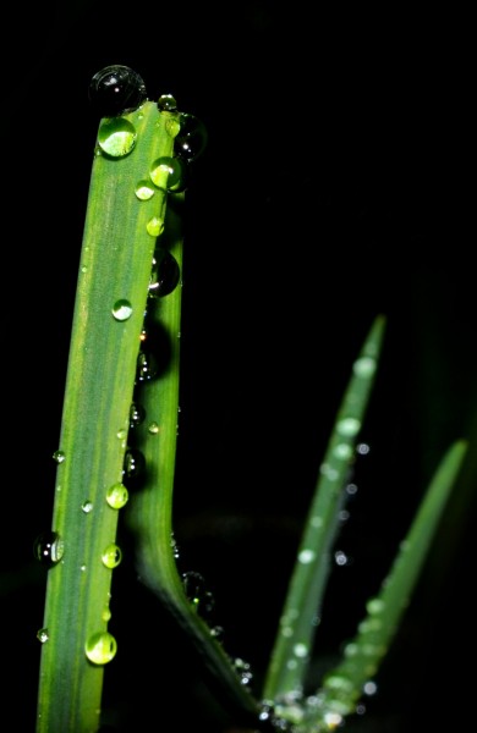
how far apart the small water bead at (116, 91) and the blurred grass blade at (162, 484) 0.017 metres.
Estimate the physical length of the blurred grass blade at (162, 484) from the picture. 0.024 metres.
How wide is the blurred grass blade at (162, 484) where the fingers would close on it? 0.002 metres.
